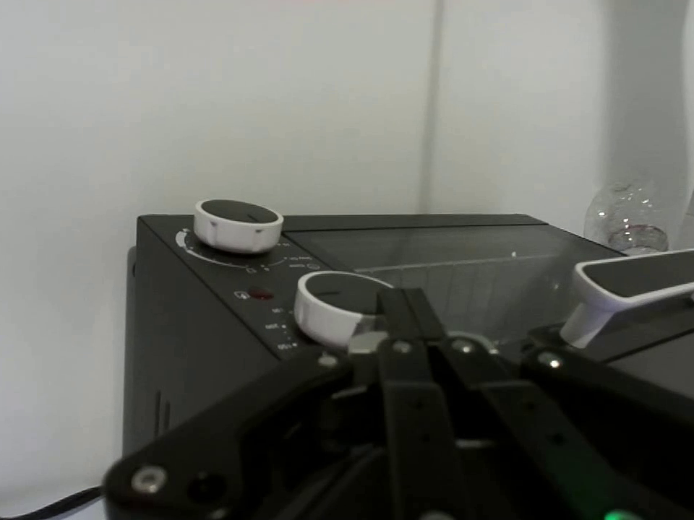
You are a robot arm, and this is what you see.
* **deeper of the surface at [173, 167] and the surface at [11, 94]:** the surface at [173, 167]
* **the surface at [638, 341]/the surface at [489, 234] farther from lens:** the surface at [489, 234]
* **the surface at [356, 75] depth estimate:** 349 millimetres
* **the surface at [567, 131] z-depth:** 521 millimetres
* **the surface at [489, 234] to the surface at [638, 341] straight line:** 148 millimetres
